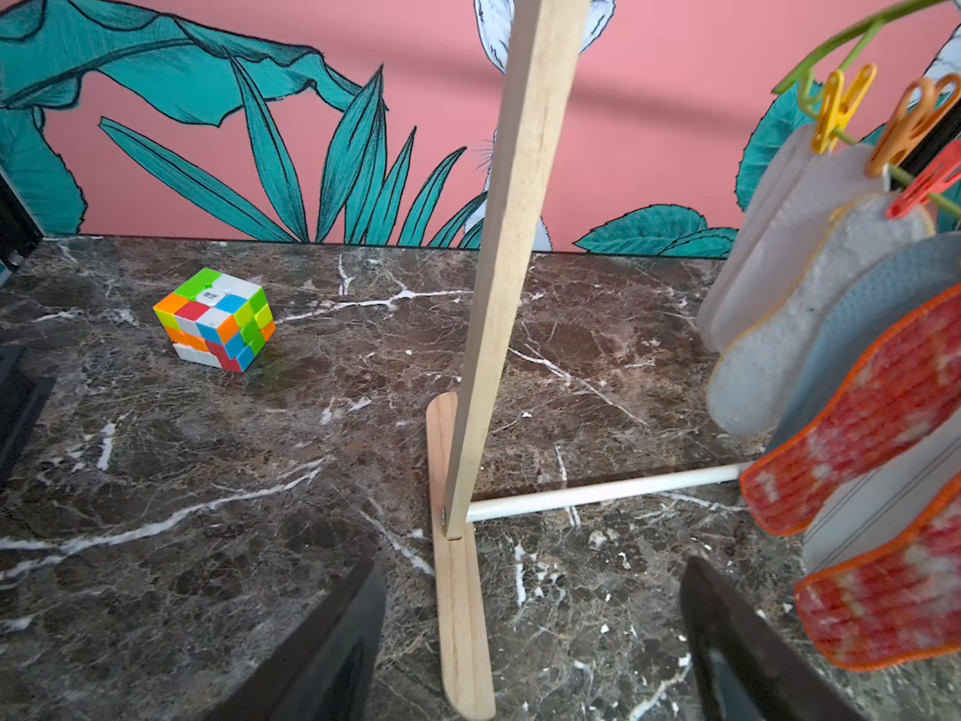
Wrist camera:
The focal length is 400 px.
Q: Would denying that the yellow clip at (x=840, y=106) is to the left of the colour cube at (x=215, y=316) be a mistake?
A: No.
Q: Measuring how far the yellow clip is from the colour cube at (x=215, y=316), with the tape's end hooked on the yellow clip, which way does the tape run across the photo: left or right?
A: Left.
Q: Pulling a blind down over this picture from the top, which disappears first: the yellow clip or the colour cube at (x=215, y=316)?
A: The yellow clip.
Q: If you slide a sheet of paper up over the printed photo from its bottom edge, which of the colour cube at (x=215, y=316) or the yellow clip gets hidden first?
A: The colour cube.
